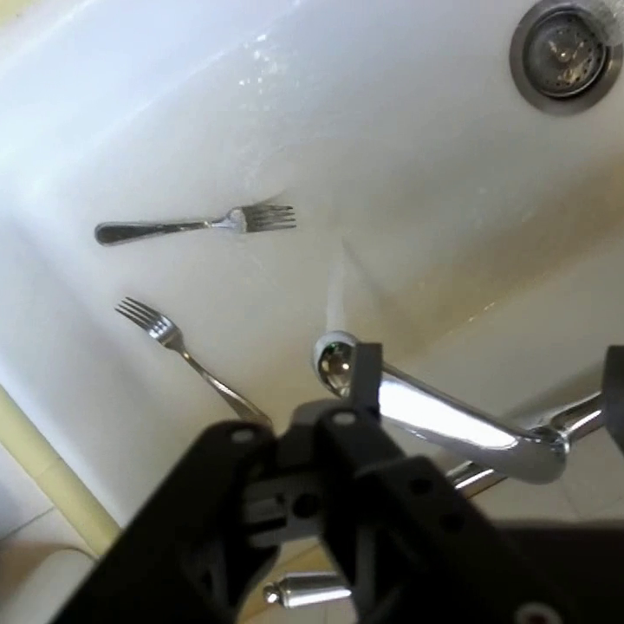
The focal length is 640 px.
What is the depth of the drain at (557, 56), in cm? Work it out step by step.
Actual span ≈ 10.8 cm
Opposite edges: (514, 33), (611, 85)
Span in pixels = sqrt((611 - 514)^2 + (85 - 33)^2) = 110 px
Distance from the camera = focal length * actual span / span in pixels = 640 * 10.8 / 110 = 62.8 cm
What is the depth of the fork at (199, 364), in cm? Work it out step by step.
Actual span ≈ 21.0 cm
Opposite edges: (123, 298), (271, 426)
Span in pixels = sqrt((271 - 123)^2 + (426 - 298)^2) = 196 px
Distance from the camera = focal length * actual span / span in pixels = 640 * 21.0 / 196 = 68.6 cm
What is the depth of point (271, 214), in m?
0.654
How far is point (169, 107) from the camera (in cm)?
62.2
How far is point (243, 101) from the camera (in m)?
0.622
